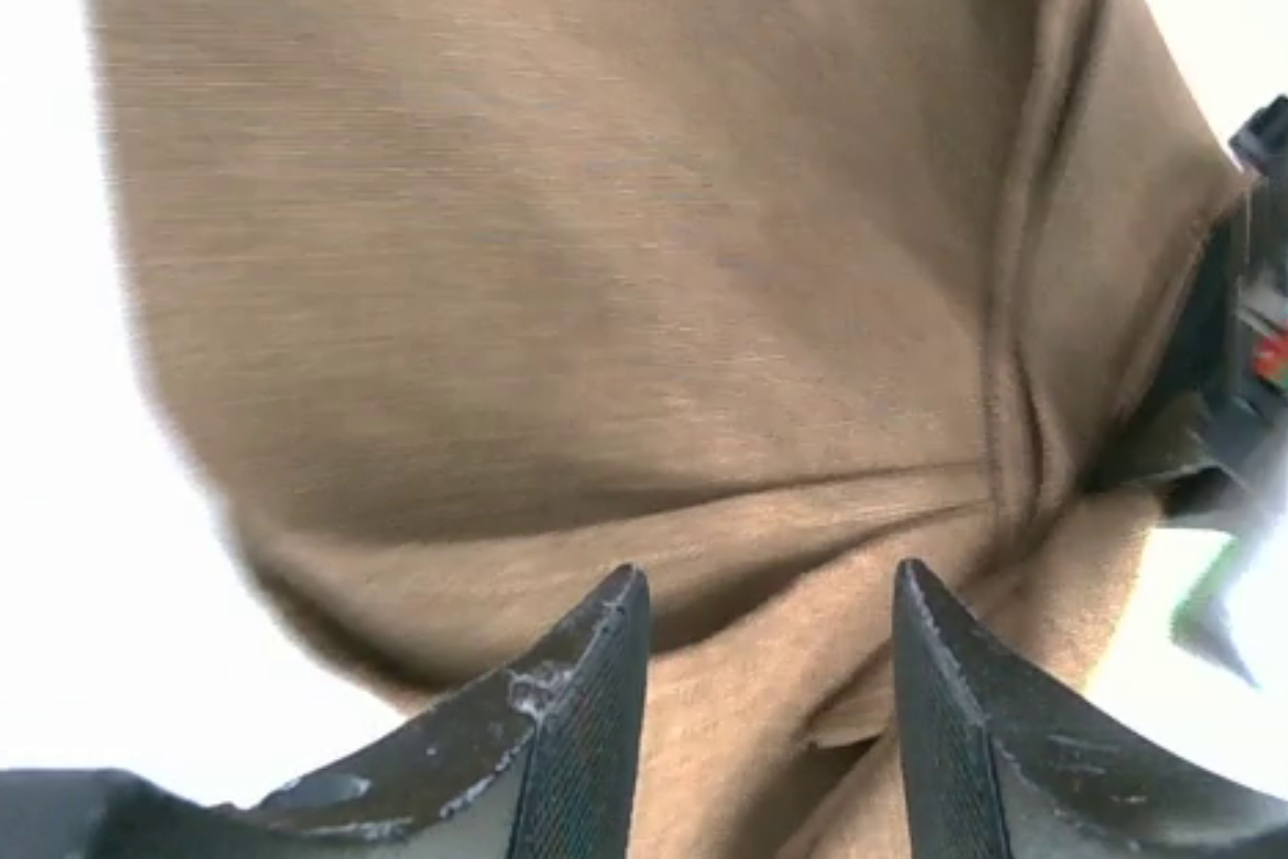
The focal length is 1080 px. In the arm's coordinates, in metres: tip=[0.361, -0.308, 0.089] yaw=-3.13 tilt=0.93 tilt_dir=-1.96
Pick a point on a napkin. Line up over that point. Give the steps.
Napkin: pixel (620, 194)
Where the gripper would land: (587, 522)
Error right in the image ≈ 0.008 m
Error up in the image ≈ 0.066 m
Image right, in the arm's axes = (cos(yaw), sin(yaw)) = (cos(-3.13), sin(-3.13)) = (-1.000, -0.012)
Image up, in the arm's axes = (-sin(yaw), cos(yaw)) = (0.012, -1.000)
Move = error right × image right + error up × image up = 0.008 × (-1.000, -0.012) + 0.066 × (0.012, -1.000) = (-0.007, -0.066) m
Goal = tip + move = (0.361, -0.308) + (-0.007, -0.066) = (0.354, -0.374) m
Length of the move = √((-0.007)² + (-0.066)²) = 0.066 m
Lined up already (within 0.02 m)? 0.066 ≥ 0.02, so no
